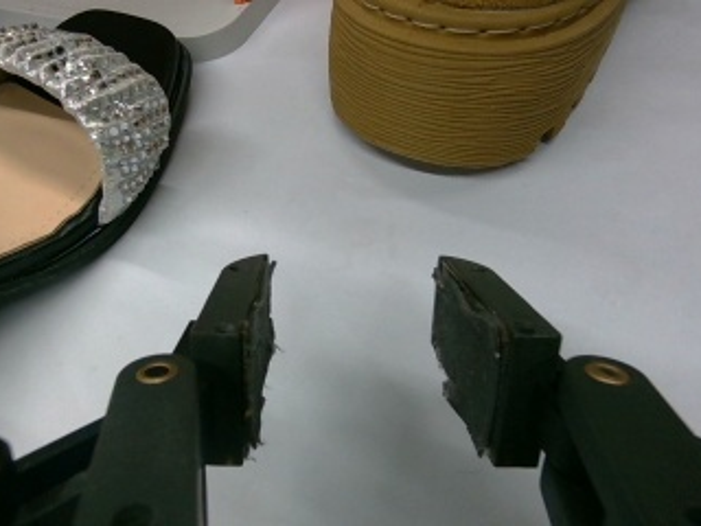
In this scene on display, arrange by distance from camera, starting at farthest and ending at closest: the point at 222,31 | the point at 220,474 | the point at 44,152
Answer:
the point at 222,31 → the point at 44,152 → the point at 220,474

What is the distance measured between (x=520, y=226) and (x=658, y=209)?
0.04 meters

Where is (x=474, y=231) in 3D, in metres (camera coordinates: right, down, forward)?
(0.038, -0.010, 0.150)

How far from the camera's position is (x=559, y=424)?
0.222 ft

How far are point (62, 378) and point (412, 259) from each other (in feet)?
0.35

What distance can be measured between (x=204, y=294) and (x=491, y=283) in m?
0.09

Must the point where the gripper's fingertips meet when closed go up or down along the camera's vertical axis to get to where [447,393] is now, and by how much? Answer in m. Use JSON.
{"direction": "down", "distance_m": 0.025}

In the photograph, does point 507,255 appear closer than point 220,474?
No

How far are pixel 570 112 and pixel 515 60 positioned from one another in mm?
45

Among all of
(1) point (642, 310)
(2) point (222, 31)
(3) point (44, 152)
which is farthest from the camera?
(2) point (222, 31)

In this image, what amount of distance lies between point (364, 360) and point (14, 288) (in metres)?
0.10

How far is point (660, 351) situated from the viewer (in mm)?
127

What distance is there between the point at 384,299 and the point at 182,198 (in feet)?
0.26

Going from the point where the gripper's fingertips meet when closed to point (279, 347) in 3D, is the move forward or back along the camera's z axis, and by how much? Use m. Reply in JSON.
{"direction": "forward", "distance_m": 0.018}

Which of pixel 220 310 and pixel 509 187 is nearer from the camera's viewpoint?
pixel 220 310

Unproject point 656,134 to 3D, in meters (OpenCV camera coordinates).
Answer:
(0.103, -0.043, 0.168)

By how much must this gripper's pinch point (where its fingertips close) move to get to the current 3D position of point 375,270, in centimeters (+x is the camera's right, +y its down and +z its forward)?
(0.8, -0.4, 3.1)

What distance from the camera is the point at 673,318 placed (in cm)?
13.1

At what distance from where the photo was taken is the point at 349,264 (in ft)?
0.48

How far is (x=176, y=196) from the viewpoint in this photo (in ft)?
0.54

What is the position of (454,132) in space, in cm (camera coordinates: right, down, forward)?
(3.1, -3.9, 14.5)

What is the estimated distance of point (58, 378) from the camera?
0.13m

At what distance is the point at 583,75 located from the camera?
0.15 m

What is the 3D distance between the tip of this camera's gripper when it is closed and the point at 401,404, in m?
0.03

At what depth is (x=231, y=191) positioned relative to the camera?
0.16 metres

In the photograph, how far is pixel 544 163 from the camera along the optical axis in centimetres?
16.3

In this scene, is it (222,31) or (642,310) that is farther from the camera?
(222,31)
